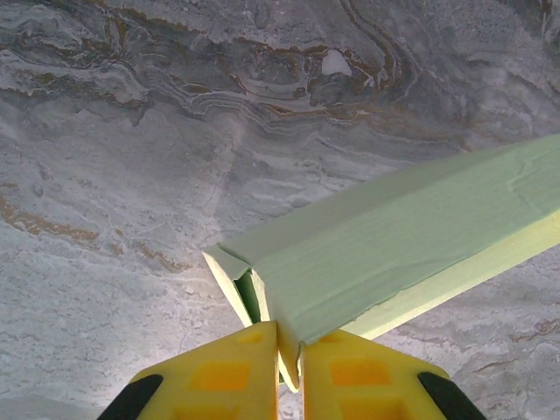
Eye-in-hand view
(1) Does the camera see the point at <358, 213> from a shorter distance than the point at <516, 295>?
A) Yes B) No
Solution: A
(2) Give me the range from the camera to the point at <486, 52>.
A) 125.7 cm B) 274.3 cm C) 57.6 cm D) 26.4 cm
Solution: D
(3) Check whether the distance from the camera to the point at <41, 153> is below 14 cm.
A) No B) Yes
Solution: A
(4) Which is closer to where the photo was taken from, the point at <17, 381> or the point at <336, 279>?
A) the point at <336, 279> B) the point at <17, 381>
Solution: A
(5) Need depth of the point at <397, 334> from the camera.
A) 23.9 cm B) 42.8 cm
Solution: A
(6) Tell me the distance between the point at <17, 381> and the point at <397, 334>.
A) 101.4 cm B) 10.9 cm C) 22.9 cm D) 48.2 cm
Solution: C
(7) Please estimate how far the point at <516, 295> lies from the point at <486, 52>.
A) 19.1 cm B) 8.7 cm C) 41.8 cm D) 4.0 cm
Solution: A
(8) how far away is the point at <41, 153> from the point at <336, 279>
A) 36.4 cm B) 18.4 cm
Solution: B
